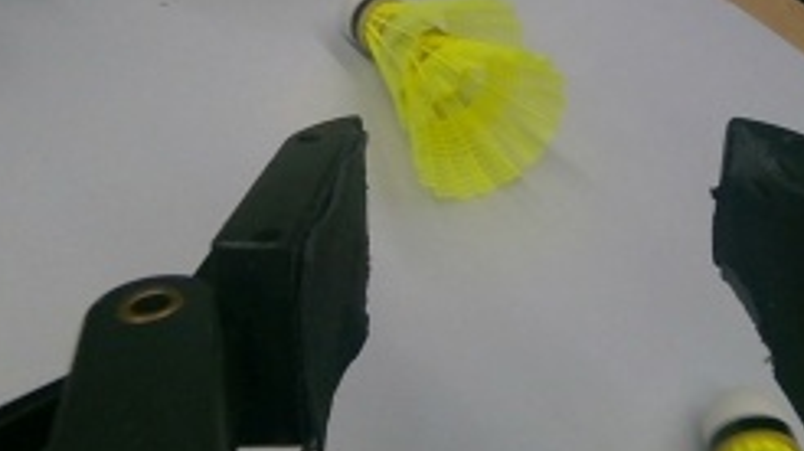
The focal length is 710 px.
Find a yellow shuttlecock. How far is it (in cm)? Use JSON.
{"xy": [491, 148], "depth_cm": 28.9}
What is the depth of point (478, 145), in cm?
29.0
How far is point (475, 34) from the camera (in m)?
0.272
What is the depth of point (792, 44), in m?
0.453
